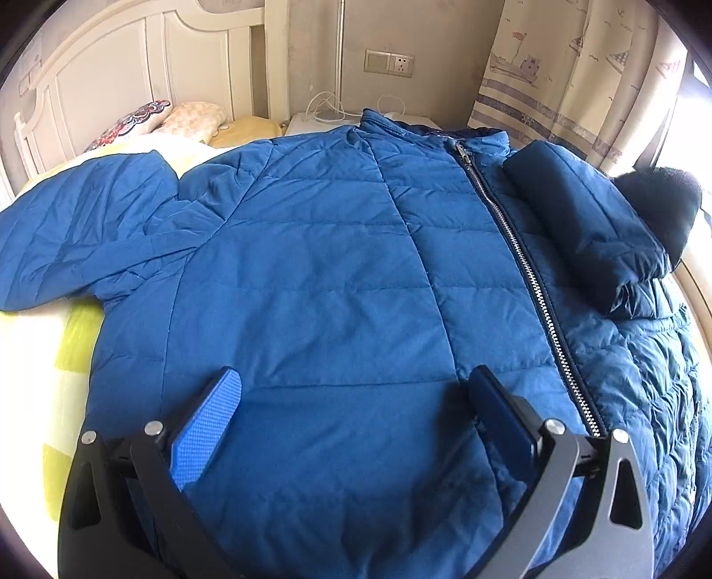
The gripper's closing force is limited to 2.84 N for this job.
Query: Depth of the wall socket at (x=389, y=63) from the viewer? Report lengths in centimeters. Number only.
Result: 70.0
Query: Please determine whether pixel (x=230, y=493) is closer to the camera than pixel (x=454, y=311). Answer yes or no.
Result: yes
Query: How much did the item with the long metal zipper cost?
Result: I can't tell its price from a photo.
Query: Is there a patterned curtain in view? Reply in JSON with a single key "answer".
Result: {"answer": "yes"}
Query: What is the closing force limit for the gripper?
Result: 2.84 N
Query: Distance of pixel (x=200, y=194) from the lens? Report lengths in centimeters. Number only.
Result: 17.9
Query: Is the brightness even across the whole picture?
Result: No, the right edge by the curtain and the bedding on the left are very bright, while the corners are dark.
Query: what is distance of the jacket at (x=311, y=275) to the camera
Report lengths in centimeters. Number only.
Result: 14.2
